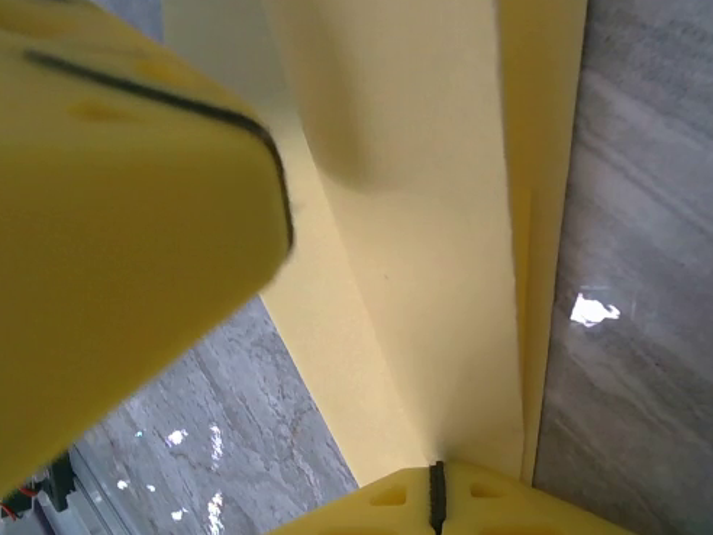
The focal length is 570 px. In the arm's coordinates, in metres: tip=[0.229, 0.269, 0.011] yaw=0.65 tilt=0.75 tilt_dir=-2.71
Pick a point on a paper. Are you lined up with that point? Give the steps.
Paper: pixel (432, 193)
Going straight down, the gripper lands at: (451, 486)
Gap right in the image ~ -0.002 m
Gap up in the image ~ 0.050 m
Image right, in the arm's axes = (cos(yaw), sin(yaw)) = (cos(0.65), sin(0.65)) = (0.796, 0.605)
Image up, in the arm's axes = (-sin(yaw), cos(yaw)) = (-0.605, 0.796)
Move = gap right * image right + gap up * image up = -0.002 * (0.796, 0.605) + 0.050 * (-0.605, 0.796) = (-0.032, 0.039) m
Goal = tip + move = (0.229, 0.269) + (-0.032, 0.039) = (0.197, 0.308) m
Distance to move = sqrt((-0.032)**2 + 0.039**2) = 0.050 m
Lined up (within 0.02 m)? 0.050 >= 0.02, so no
